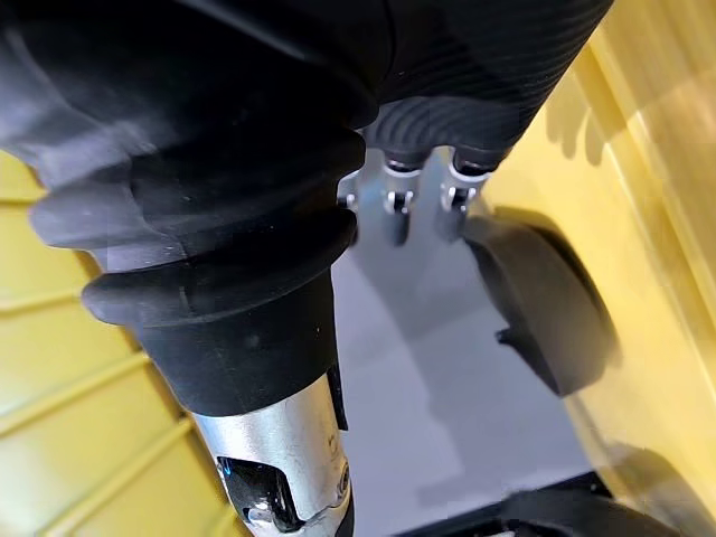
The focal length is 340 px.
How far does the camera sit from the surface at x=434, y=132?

About 0.09 metres

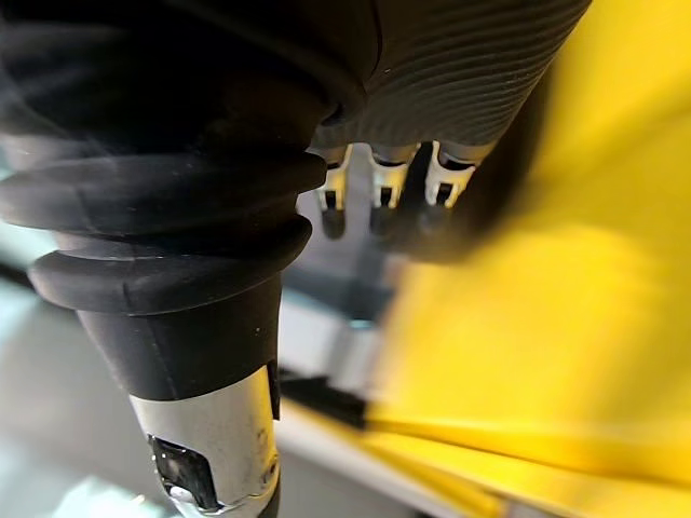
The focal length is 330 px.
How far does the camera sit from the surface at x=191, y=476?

About 0.08 metres

